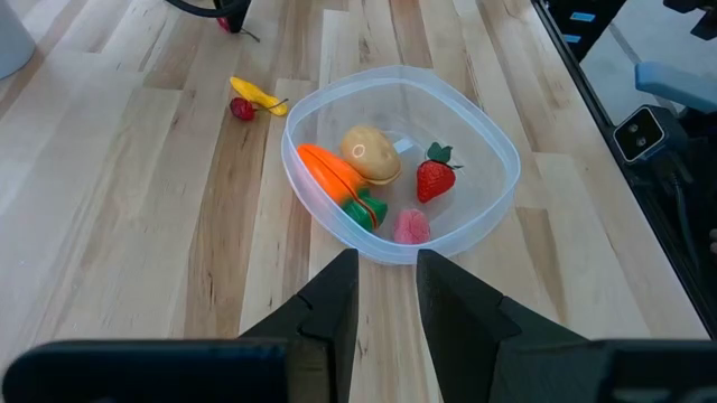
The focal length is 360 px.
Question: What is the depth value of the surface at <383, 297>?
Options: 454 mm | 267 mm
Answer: 267 mm

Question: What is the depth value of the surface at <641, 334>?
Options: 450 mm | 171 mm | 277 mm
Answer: 277 mm

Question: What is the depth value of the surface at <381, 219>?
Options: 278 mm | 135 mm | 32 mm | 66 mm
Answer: 278 mm

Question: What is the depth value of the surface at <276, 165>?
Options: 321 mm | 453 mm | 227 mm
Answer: 321 mm

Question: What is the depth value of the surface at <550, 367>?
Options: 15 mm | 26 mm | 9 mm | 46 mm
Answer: 46 mm

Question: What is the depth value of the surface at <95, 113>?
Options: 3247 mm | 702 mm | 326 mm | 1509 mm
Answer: 326 mm

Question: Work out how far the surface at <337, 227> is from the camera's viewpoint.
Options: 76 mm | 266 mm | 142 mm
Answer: 266 mm

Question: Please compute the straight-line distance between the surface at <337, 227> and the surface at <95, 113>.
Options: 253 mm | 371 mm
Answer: 253 mm

